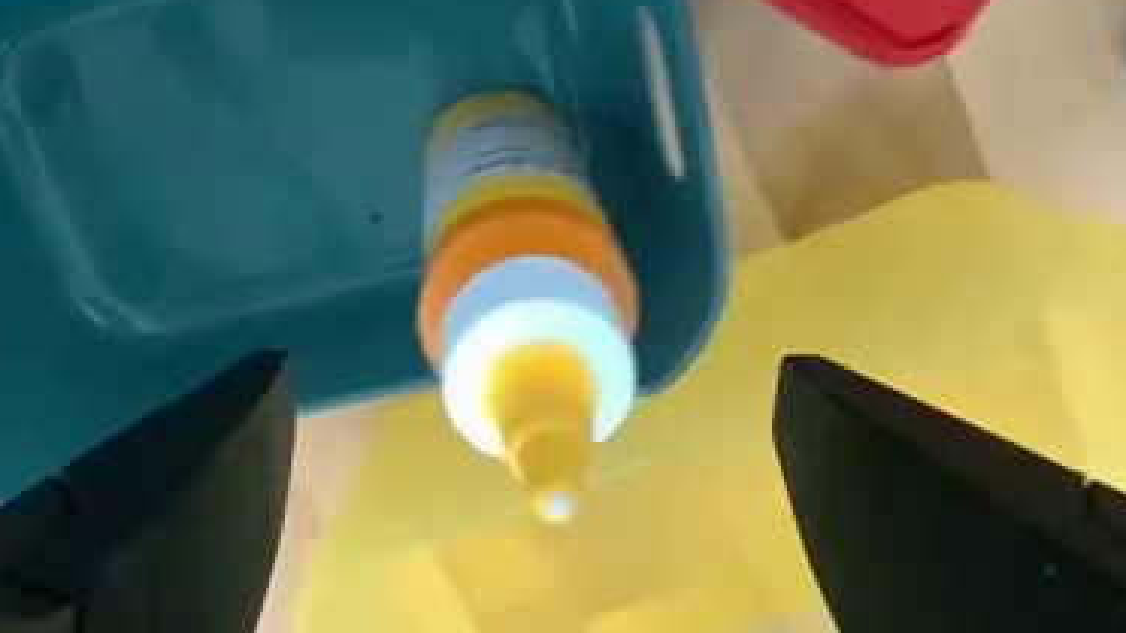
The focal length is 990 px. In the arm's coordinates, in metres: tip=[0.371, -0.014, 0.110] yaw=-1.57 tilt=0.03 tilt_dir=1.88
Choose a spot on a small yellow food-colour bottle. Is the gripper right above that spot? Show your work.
Small yellow food-colour bottle: pixel (528, 301)
Going straight down, the gripper lands at: (535, 294)
Gap right in the picture ≈ -0.001 m
Gap up in the picture ≈ -0.001 m
Picture right, in the arm's axes = (cos(yaw), sin(yaw)) = (cos(-1.57), sin(-1.57)) = (0.001, -1.000)
Picture up, in the arm's axes = (-sin(yaw), cos(yaw)) = (1.000, 0.001)
Move = gap right · picture right + gap up · picture up = -0.001 · (0.001, -1.000) + (-0.001) · (1.000, 0.001) = (-0.001, 0.001) m
Goal = tip + move = (0.371, -0.014) + (-0.001, 0.001) = (0.370, -0.013) m
Length of the move = √((-0.001)² + 0.001²) = 0.001 m
Lined up (within 0.02 m)? 0.001 < 0.02, so yes
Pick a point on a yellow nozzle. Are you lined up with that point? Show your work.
Yellow nozzle: pixel (540, 398)
Going straight down, the gripper lands at: (535, 294)
Gap right in the picture ≈ 0.001 m
Gap up in the picture ≈ -0.009 m
Picture right, in the arm's axes = (cos(yaw), sin(yaw)) = (cos(-1.57), sin(-1.57)) = (0.001, -1.000)
Picture up, in the arm's axes = (-sin(yaw), cos(yaw)) = (1.000, 0.001)
Move = gap right · picture right + gap up · picture up = 0.001 · (0.001, -1.000) + (-0.009) · (1.000, 0.001) = (-0.009, -0.001) m
Goal = tip + move = (0.371, -0.014) + (-0.009, -0.001) = (0.362, -0.015) m
Length of the move = √((-0.009)² + (-0.001)²) = 0.009 m
Lined up (within 0.02 m)? 0.009 < 0.02, so yes
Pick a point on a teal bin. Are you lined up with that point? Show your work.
Teal bin: pixel (137, 104)
Going straight down, the gripper lands at: (535, 294)
Gap right in the picture ≈ -0.084 m
Gap up in the picture ≈ 0.004 m
Picture right, in the arm's axes = (cos(yaw), sin(yaw)) = (cos(-1.57), sin(-1.57)) = (0.001, -1.000)
Picture up, in the arm's axes = (-sin(yaw), cos(yaw)) = (1.000, 0.001)
Move = gap right · picture right + gap up · picture up = -0.084 · (0.001, -1.000) + 0.004 · (1.000, 0.001) = (0.004, 0.084) m
Goal = tip + move = (0.371, -0.014) + (0.004, 0.084) = (0.375, 0.070) m
Length of the move = √(0.004² + 0.084²) = 0.084 m
Lined up (within 0.02 m)? 0.084 ≥ 0.02, so no
